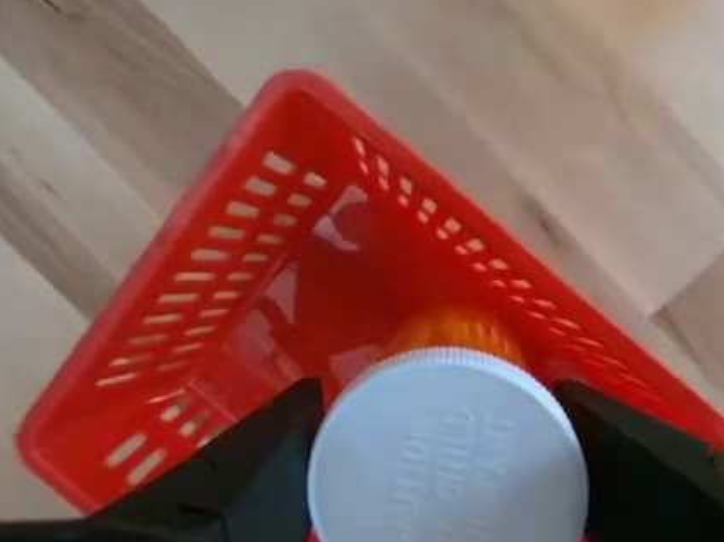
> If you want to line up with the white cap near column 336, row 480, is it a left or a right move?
left
